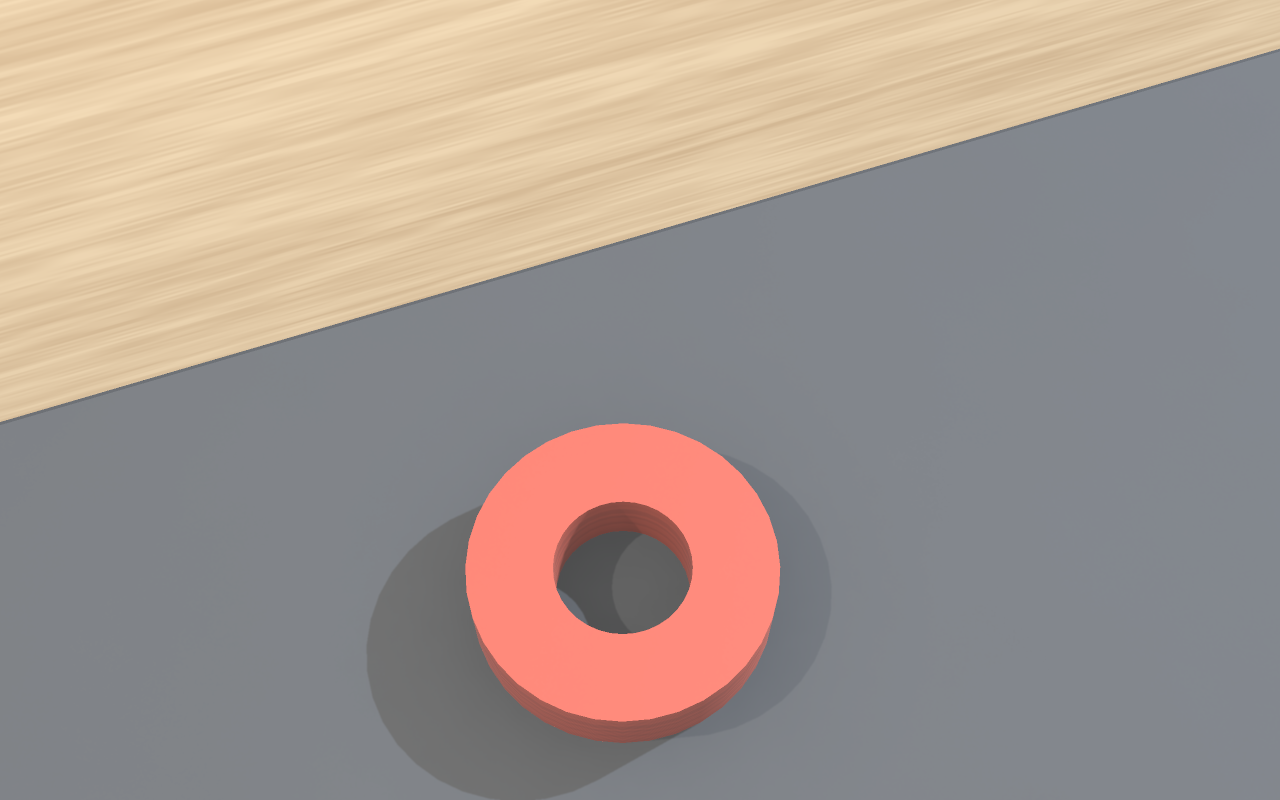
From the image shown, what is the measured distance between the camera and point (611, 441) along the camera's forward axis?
413mm

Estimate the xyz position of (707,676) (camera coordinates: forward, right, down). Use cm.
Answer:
(38.9, 1.5, 6.1)

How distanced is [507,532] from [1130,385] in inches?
6.40

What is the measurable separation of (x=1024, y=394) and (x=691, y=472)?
0.301ft

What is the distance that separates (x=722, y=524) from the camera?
1.327ft

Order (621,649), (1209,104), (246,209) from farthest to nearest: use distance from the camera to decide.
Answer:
(246,209), (1209,104), (621,649)

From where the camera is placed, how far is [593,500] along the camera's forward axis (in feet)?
1.334

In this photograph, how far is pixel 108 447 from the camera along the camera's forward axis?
0.432 meters

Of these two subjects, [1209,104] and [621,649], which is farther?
[1209,104]

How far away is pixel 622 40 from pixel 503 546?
0.522m

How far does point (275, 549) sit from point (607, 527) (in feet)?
0.263

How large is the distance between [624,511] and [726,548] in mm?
27

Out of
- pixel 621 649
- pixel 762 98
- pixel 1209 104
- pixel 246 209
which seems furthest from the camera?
pixel 762 98

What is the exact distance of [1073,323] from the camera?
0.449 meters

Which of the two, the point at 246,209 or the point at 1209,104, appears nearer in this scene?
the point at 1209,104

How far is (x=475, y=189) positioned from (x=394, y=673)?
1.882ft

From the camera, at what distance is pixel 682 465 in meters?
0.411

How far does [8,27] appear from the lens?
72.7cm

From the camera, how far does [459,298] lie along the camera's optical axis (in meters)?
0.451

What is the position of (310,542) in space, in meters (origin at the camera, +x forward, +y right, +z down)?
(0.422, -0.079, 0.034)

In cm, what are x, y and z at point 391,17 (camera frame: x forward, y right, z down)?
(80.3, -11.4, -17.5)

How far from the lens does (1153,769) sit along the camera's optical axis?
1.312 feet
